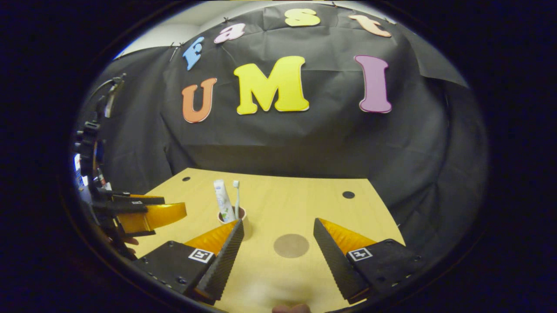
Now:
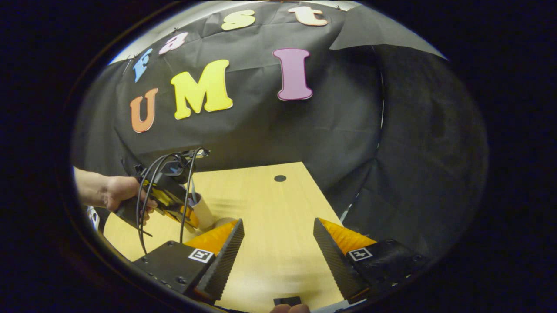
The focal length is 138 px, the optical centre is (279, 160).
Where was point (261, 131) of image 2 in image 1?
[338, 141]
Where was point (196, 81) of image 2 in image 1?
[266, 75]
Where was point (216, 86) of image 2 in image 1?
[291, 84]
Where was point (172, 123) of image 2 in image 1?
[233, 118]
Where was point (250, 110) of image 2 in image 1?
[329, 116]
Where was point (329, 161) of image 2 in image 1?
[394, 181]
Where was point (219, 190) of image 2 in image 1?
[281, 199]
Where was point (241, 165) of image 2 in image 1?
[307, 176]
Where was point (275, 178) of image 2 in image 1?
[343, 194]
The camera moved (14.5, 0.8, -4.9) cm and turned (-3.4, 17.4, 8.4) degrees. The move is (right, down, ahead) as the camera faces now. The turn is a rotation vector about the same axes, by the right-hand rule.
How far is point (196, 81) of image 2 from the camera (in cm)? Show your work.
Match in image 1: (266, 75)
Lens distortion: too large to triangulate
Depth by eye ~ 48.2 cm
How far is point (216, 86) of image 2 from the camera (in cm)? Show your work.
Match in image 1: (291, 84)
Lens distortion: too large to triangulate
Depth by eye ~ 51.4 cm
